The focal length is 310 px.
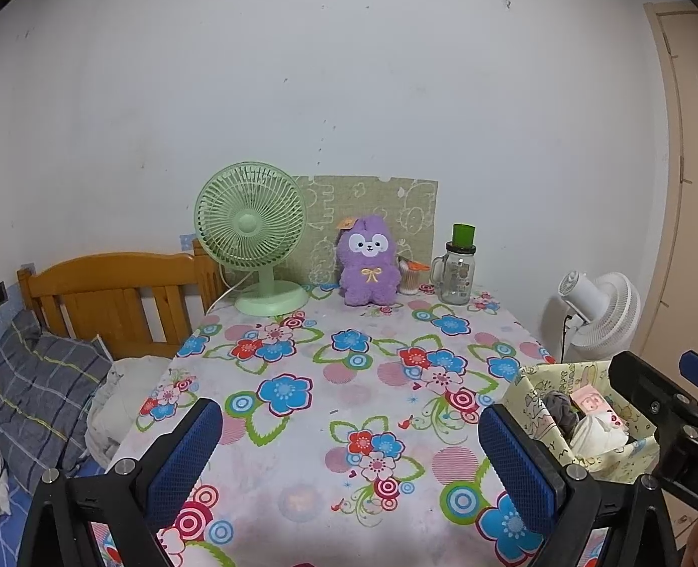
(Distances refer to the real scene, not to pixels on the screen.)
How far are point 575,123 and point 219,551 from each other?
121.3 cm

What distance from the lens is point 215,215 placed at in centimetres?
52.5

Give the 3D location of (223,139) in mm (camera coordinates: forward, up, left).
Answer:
(675, 368, 312)

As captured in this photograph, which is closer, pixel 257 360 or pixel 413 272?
pixel 257 360

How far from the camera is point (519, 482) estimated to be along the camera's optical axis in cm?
6.8

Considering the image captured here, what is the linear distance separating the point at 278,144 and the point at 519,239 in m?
0.709

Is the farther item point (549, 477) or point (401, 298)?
point (401, 298)

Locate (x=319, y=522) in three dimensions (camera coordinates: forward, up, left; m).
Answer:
(0.233, -0.230, 0.029)

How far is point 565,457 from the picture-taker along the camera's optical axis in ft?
0.623

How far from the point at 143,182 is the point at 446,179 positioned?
2.676ft

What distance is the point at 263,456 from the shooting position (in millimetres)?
311

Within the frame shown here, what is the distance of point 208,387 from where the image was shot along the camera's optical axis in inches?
16.48

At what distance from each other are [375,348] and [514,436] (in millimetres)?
457

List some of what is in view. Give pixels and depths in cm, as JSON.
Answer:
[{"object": "fabric box", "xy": [540, 404], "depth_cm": 25.1}]

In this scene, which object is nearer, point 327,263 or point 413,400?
point 413,400

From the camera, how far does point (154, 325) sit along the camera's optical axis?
32.52 inches

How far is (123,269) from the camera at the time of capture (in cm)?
73.1

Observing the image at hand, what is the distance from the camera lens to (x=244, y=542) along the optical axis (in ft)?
0.666
